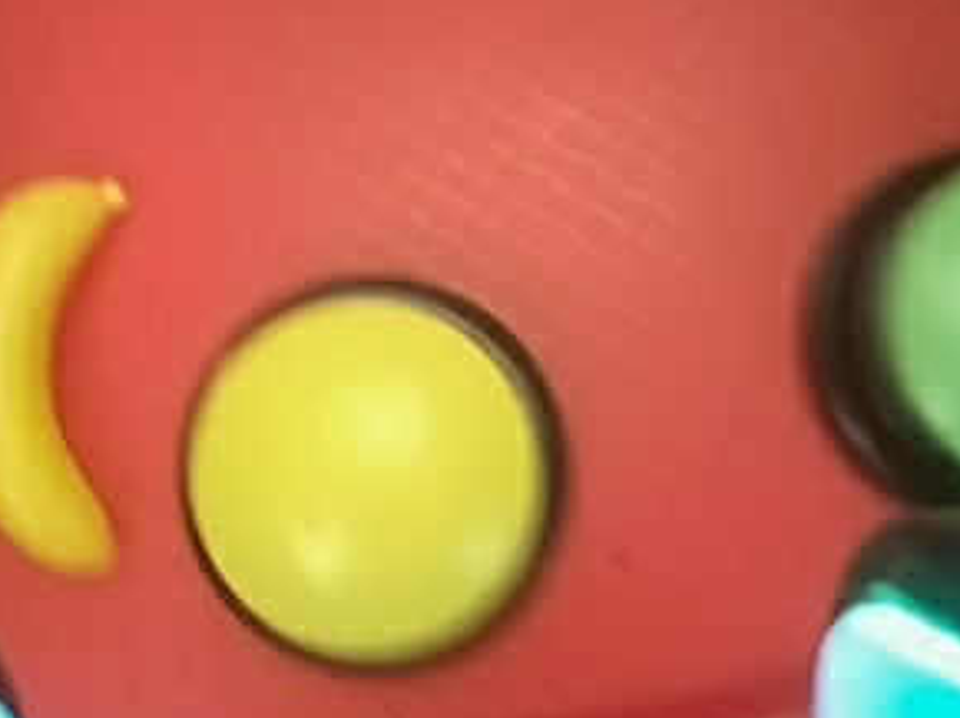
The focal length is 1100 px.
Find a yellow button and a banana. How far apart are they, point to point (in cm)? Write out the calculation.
Yellow button: pixel (369, 468), depth ≈ 21.8 cm
Banana: pixel (28, 368), depth ≈ 23.8 cm
Offset across the image ≈ 7.8 cm
Depth offset = 23.8 - 21.8 = 2.0 cm
Straight-line distance = √(offset across the image² + depth offset²) = √(7.8² + 2.0²) = 8.1 cm
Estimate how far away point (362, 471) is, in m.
0.22
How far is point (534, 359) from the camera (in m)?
0.25
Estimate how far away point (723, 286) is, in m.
0.26
